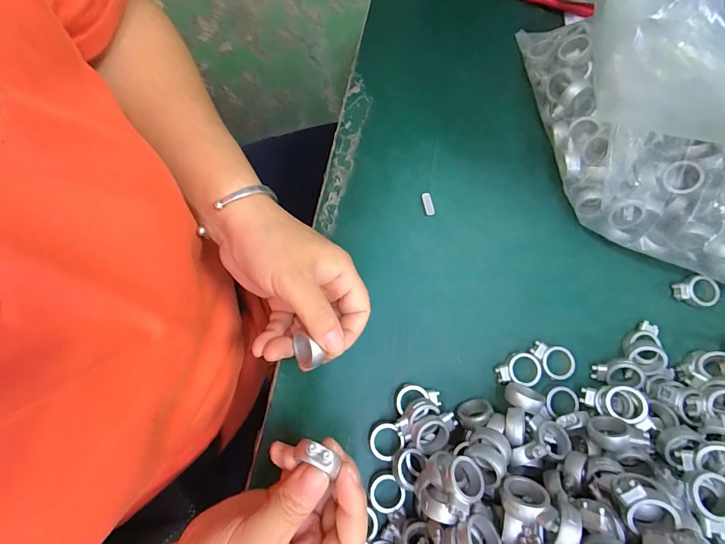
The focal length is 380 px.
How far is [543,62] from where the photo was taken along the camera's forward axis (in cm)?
32.9

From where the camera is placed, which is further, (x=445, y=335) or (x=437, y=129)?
(x=437, y=129)

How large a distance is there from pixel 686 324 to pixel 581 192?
14.2 centimetres

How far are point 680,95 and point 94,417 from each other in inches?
13.62

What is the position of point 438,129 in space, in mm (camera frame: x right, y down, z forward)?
(69, -129, 340)

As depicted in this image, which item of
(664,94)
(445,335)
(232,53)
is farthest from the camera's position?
(232,53)

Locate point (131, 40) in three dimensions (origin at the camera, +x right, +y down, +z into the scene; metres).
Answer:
(-0.151, -0.152, 0.246)

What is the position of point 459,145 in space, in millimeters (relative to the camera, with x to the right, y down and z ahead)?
(87, -113, 337)

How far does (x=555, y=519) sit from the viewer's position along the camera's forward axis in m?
0.206

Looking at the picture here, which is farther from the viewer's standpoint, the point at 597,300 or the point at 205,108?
the point at 597,300

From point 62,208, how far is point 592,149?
0.341m

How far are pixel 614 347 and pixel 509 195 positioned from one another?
15.0cm

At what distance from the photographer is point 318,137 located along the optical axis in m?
0.545

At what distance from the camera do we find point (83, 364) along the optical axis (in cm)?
17.0

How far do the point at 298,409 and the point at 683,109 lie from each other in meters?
0.312

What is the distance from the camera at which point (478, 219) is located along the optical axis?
0.325 m

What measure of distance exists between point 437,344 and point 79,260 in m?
0.240

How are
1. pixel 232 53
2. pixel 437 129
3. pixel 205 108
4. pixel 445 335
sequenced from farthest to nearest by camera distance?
pixel 232 53, pixel 437 129, pixel 445 335, pixel 205 108

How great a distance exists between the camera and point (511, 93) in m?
0.346

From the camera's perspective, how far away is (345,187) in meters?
0.327

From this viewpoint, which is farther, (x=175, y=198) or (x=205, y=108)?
(x=205, y=108)

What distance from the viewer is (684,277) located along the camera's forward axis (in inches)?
12.43

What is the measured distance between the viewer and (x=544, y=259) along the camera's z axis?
0.320m
